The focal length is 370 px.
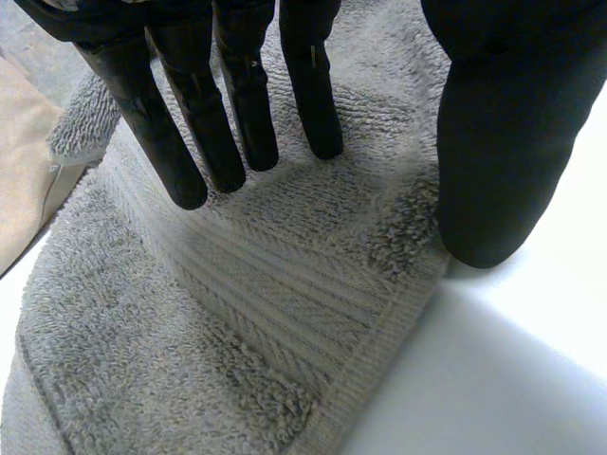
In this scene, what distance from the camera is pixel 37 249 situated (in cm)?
25.3

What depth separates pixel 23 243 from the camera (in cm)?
24.9
